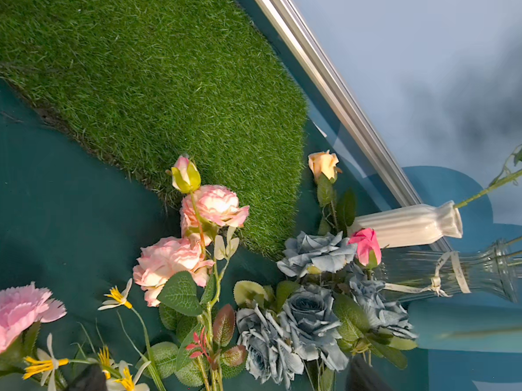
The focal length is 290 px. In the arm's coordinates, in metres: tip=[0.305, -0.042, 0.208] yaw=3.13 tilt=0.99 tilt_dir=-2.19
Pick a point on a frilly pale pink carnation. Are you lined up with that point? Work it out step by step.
Frilly pale pink carnation: pixel (12, 309)
Spot straight below the gripper: (68, 321)
Gap right in the image ≈ -0.042 m
Gap up in the image ≈ 0.012 m
Image right, in the arm's axes = (cos(yaw), sin(yaw)) = (cos(3.13), sin(3.13)) = (-1.000, 0.012)
Image up, in the arm's axes = (-sin(yaw), cos(yaw)) = (-0.012, -1.000)
Move = gap right * image right + gap up * image up = -0.042 * (-1.000, 0.012) + 0.012 * (-0.012, -1.000) = (0.042, -0.013) m
New position = tip + move = (0.305, -0.042) + (0.042, -0.013) = (0.347, -0.055) m
Distance to move = sqrt(0.042^2 + (-0.013)^2) = 0.044 m
Lined up (within 0.02 m)? 0.044 >= 0.02, so no
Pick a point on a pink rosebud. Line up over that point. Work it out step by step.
Pink rosebud: pixel (370, 241)
Spot straight below the gripper: (68, 321)
Gap right in the image ≈ 0.362 m
Gap up in the image ≈ 0.083 m
Image right, in the arm's axes = (cos(yaw), sin(yaw)) = (cos(3.13), sin(3.13)) = (-1.000, 0.012)
Image up, in the arm's axes = (-sin(yaw), cos(yaw)) = (-0.012, -1.000)
Move = gap right * image right + gap up * image up = 0.362 * (-1.000, 0.012) + 0.083 * (-0.012, -1.000) = (-0.363, -0.079) m
New position = tip + move = (0.305, -0.042) + (-0.363, -0.079) = (-0.058, -0.121) m
Distance to move = sqrt((-0.363)^2 + (-0.079)^2) = 0.371 m
Lined up to begin with (within 0.02 m)? 0.371 >= 0.02, so no
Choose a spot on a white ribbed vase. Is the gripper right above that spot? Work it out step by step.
White ribbed vase: pixel (416, 225)
Spot straight below the gripper: (68, 321)
Gap right in the image ≈ 0.418 m
Gap up in the image ≈ 0.106 m
Image right, in the arm's axes = (cos(yaw), sin(yaw)) = (cos(3.13), sin(3.13)) = (-1.000, 0.012)
Image up, in the arm's axes = (-sin(yaw), cos(yaw)) = (-0.012, -1.000)
Move = gap right * image right + gap up * image up = 0.418 * (-1.000, 0.012) + 0.106 * (-0.012, -1.000) = (-0.419, -0.101) m
New position = tip + move = (0.305, -0.042) + (-0.419, -0.101) = (-0.114, -0.143) m
Distance to move = sqrt((-0.419)^2 + (-0.101)^2) = 0.431 m
Lined up (within 0.02 m)? 0.431 >= 0.02, so no
